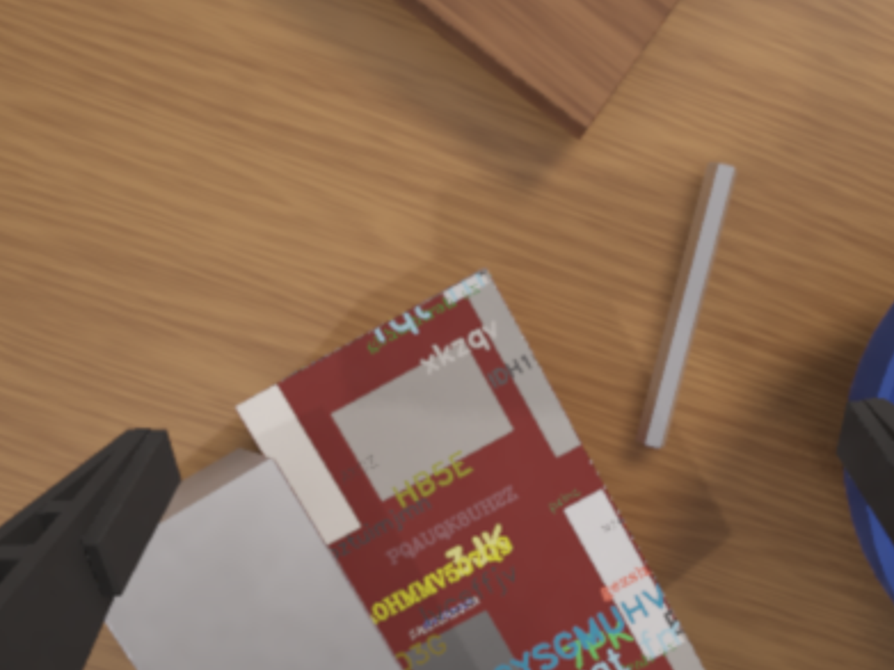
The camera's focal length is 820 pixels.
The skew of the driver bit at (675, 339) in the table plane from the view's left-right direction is 77°.
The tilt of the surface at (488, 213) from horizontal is 0°.
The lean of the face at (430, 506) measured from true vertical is 90°.
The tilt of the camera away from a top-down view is 6°.
